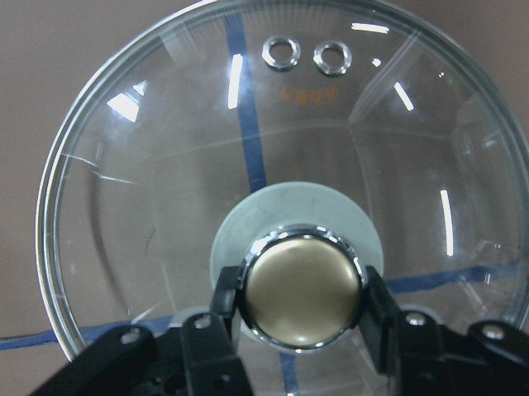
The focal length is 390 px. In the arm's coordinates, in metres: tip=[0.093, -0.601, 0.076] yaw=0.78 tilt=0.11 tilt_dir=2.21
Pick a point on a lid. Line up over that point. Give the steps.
Lid: at (237, 98)
Where the gripper would land: (299, 290)
Offset right in the picture ≈ -0.029 m
Offset up in the picture ≈ 0.088 m
Picture right, in the arm's axes = (cos(yaw), sin(yaw)) = (cos(0.78), sin(0.78)) = (0.711, 0.703)
Picture up, in the arm's axes = (-sin(yaw), cos(yaw)) = (-0.703, 0.711)
Move = offset right * picture right + offset up * picture up = -0.029 * (0.711, 0.703) + 0.088 * (-0.703, 0.711) = (-0.082, 0.042) m
Goal = tip + move = (0.093, -0.601) + (-0.082, 0.042) = (0.011, -0.559) m
Length of the move = sqrt((-0.082)^2 + 0.042^2) = 0.092 m
Lined up to begin with (within 0.02 m)? 0.092 >= 0.02, so no
